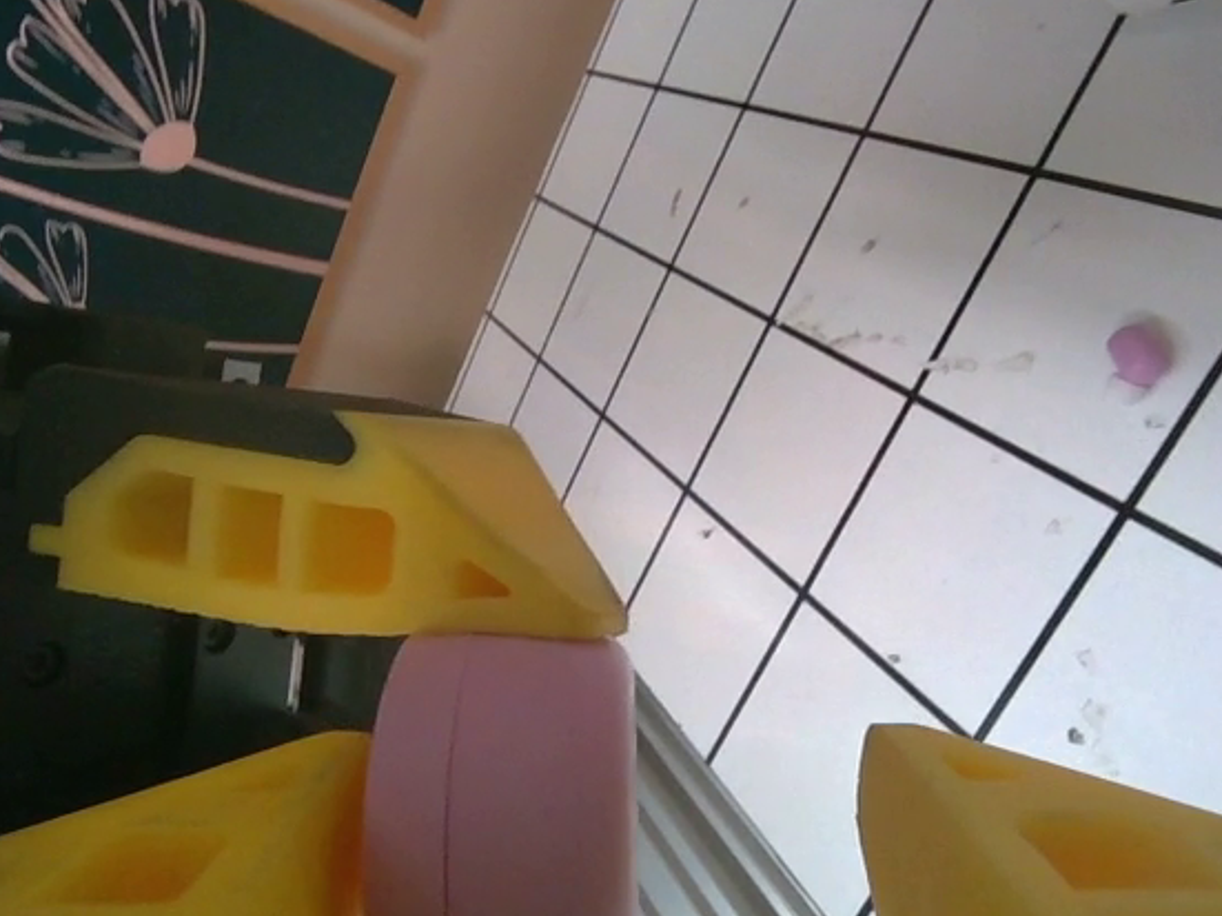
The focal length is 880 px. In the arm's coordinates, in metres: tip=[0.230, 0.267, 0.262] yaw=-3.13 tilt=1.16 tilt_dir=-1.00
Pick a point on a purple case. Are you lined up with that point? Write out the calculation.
Purple case: at (495, 808)
Going straight down, the gripper lands at: (619, 773)
Gap right in the picture ≈ 0.006 m, ignoring height (the point only appears left of the landing spot because of the viewpoint)
Gap up in the picture ≈ -0.004 m
Picture right, in the arm's axes = (cos(yaw), sin(yaw)) = (cos(-3.13), sin(-3.13)) = (-1.000, -0.012)
Picture up, in the arm's axes = (-sin(yaw), cos(yaw)) = (0.012, -1.000)
Move = gap right · picture right + gap up · picture up = 0.006 · (-1.000, -0.012) + (-0.004) · (0.012, -1.000) = (-0.006, 0.004) m
Goal = tip + move = (0.230, 0.267) + (-0.006, 0.004) = (0.224, 0.271) m
Length of the move = √((-0.006)² + 0.004²) = 0.007 m
Lined up (within 0.02 m)? 0.007 < 0.02, so yes
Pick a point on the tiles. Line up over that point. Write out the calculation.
Tiles: at (890, 464)
Going straight down, the gripper lands at: (619, 773)
Gap right in the picture ≈ -0.116 m, ignoring height (the point only appears right of the landing spot because of the viewpoint)
Gap up in the picture ≈ 0.141 m
Picture right, in the arm's axes = (cos(yaw), sin(yaw)) = (cos(-3.13), sin(-3.13)) = (-1.000, -0.012)
Picture up, in the arm's axes = (-sin(yaw), cos(yaw)) = (0.012, -1.000)
Move = gap right · picture right + gap up · picture up = -0.116 · (-1.000, -0.012) + 0.141 · (0.012, -1.000) = (0.118, -0.140) m
Goal = tip + move = (0.230, 0.267) + (0.118, -0.140) = (0.348, 0.127) m
Length of the move = √(0.118² + (-0.140)²) = 0.183 m
Lined up already (within 0.02 m)? 0.183 ≥ 0.02, so no
